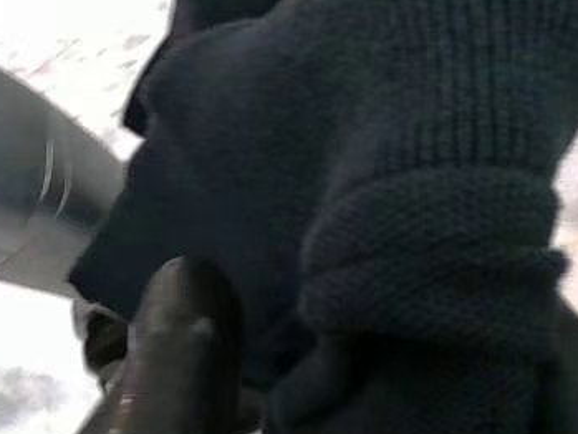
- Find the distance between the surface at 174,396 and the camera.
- approximately 0.063 m
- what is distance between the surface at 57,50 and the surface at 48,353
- approximately 0.588 m
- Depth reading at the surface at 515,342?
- approximately 0.058 m
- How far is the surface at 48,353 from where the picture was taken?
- approximately 0.860 m
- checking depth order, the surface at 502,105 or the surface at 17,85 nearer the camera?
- the surface at 502,105
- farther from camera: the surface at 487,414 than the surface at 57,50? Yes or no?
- no
